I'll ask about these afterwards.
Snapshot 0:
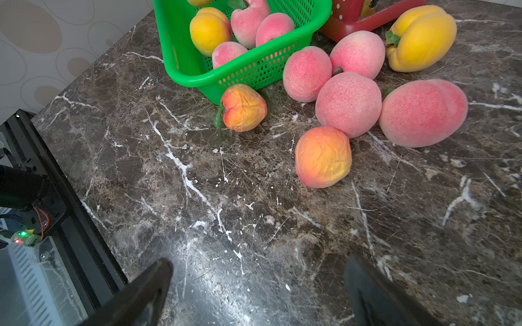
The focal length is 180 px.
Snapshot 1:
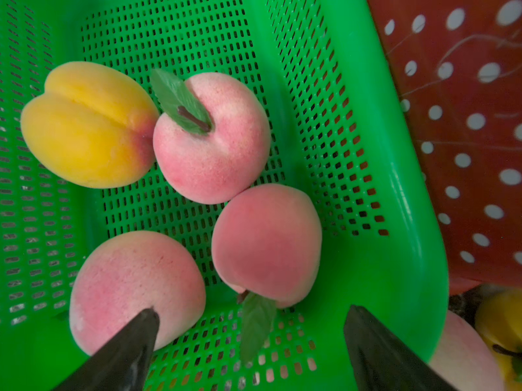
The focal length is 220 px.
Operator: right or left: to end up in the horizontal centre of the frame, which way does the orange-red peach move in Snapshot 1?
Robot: Right
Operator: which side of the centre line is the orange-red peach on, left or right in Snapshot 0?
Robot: Right
